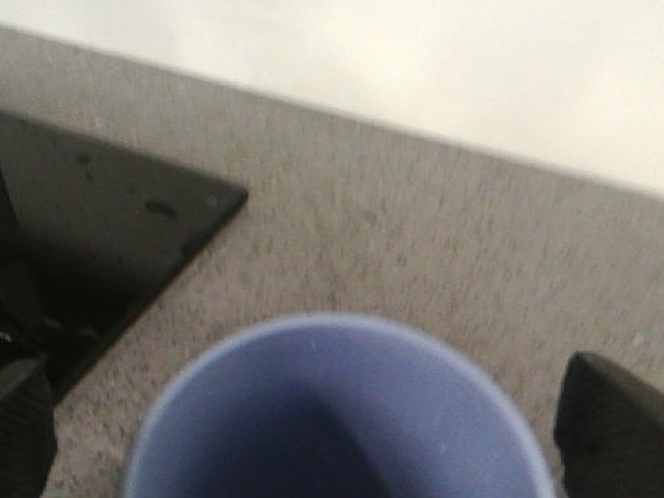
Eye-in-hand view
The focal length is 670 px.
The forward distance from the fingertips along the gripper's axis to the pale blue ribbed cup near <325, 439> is 0.05 meters.
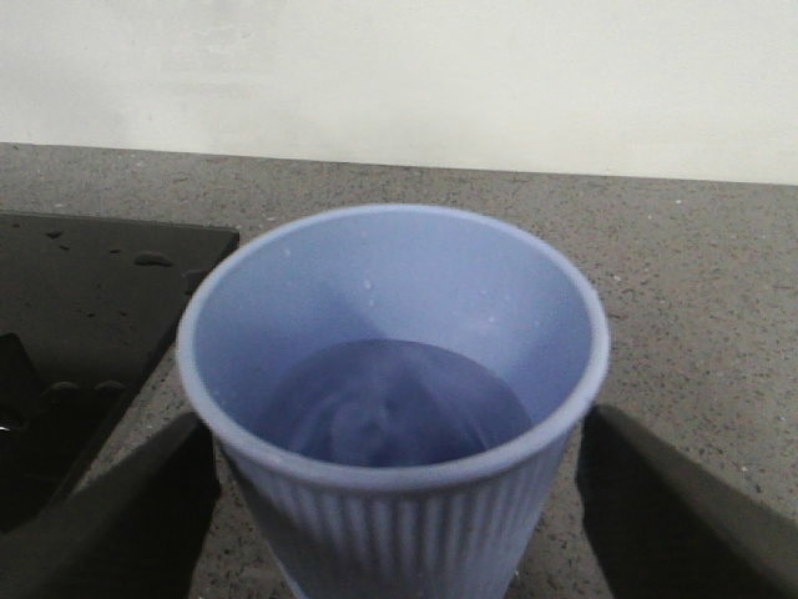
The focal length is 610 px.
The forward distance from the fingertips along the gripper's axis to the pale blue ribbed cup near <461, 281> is 0.02 meters.
